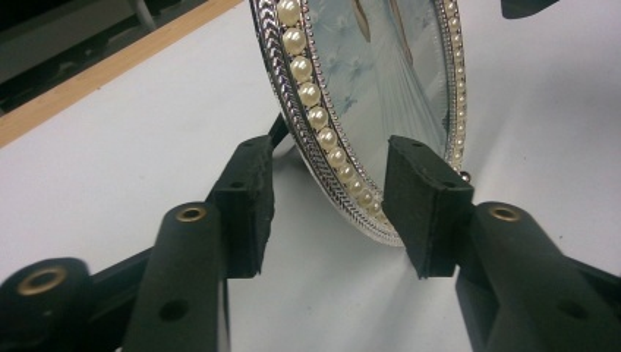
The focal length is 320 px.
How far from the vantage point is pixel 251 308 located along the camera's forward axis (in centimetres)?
16.2

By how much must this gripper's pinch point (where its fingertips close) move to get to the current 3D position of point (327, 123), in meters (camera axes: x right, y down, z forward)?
(0.000, -0.011, -0.011)

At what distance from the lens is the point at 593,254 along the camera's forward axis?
162 millimetres

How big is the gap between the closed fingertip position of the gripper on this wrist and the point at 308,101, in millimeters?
23

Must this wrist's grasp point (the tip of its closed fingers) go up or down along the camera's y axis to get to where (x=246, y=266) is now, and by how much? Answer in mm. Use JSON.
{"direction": "down", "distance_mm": 28}

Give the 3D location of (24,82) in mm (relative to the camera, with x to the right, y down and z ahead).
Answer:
(-1191, -388, 1312)

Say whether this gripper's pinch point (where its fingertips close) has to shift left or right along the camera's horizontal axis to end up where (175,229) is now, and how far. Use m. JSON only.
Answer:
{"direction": "left", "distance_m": 0.035}

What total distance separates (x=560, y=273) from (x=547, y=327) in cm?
1.4

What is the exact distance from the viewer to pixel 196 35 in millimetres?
378

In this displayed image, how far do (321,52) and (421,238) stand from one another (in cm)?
6.5

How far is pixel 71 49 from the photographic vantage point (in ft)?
4.84

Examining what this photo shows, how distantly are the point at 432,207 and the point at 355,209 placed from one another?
34 millimetres

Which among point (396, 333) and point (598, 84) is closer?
point (396, 333)

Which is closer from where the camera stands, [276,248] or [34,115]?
[276,248]

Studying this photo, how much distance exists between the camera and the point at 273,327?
0.15 m

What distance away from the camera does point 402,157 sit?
0.09 meters

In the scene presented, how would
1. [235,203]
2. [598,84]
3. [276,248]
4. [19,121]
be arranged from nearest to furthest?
[235,203] → [276,248] → [598,84] → [19,121]

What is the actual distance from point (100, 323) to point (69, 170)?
23.5 cm

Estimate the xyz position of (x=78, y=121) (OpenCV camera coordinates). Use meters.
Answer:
(-0.211, -0.050, 0.287)

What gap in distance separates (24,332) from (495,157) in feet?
0.77

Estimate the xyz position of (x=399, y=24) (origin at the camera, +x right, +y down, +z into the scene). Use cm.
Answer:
(3.8, -6.5, 13.5)

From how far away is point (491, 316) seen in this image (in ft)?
0.21

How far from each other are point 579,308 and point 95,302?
88 mm

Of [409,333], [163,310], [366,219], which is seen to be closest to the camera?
[163,310]

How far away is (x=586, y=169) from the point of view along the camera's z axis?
19.7 centimetres

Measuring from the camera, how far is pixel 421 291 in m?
0.16

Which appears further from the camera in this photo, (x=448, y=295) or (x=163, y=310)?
(x=448, y=295)
